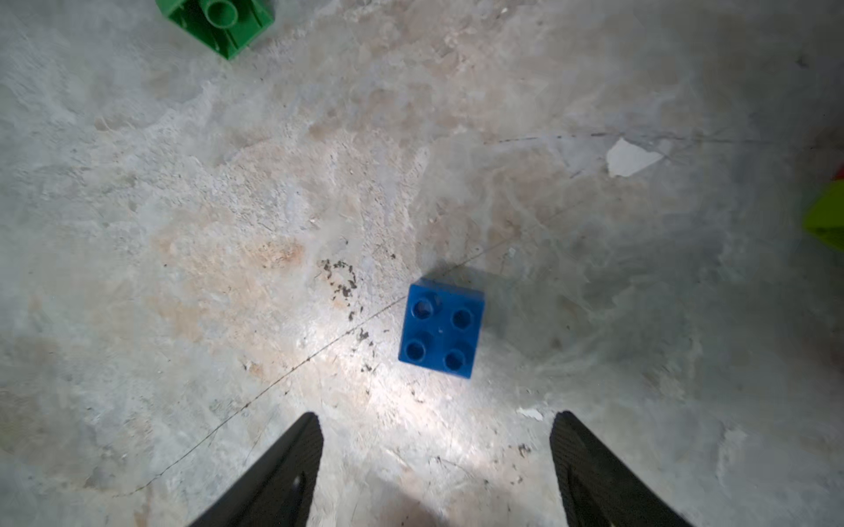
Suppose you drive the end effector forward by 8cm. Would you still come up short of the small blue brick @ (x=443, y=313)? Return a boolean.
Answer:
False
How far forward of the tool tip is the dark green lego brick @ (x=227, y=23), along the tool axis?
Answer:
4.1in or so.
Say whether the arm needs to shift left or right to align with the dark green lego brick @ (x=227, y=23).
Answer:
Left for the dark green lego brick @ (x=227, y=23).
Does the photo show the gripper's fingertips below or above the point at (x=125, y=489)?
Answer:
The gripper's fingertips appear above the point at (x=125, y=489) in the photo.
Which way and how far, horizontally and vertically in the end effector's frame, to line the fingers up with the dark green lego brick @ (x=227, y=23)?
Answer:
Go 3.8in left and 4.7in up.
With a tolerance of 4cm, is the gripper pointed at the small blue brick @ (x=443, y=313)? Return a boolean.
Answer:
True
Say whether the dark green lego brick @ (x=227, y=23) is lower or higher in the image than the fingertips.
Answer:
The dark green lego brick @ (x=227, y=23) is higher in the image.
